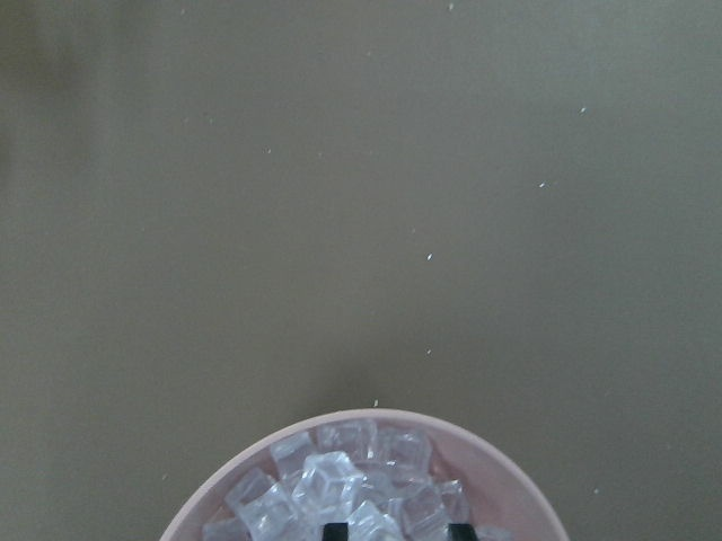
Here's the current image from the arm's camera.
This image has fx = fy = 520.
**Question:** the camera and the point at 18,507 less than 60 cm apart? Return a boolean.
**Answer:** true

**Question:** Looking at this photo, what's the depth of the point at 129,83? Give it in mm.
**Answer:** roughly 349 mm

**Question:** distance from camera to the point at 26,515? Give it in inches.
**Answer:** roughly 11.8 in

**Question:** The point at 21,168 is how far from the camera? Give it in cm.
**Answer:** roughly 33.1 cm

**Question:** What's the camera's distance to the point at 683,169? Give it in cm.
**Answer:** roughly 39.8 cm

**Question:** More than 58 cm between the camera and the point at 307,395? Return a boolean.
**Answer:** false

